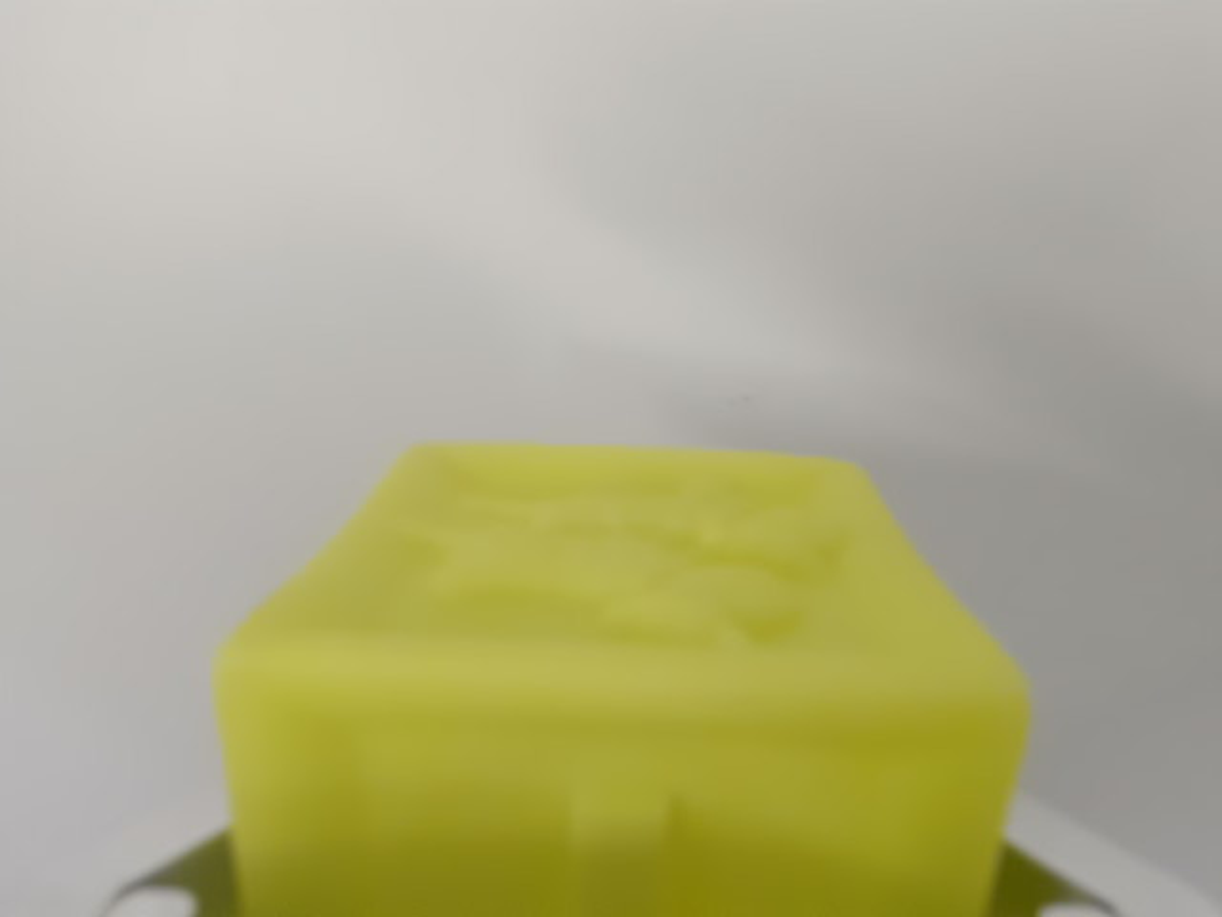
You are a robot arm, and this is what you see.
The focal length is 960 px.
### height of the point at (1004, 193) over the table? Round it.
0 centimetres

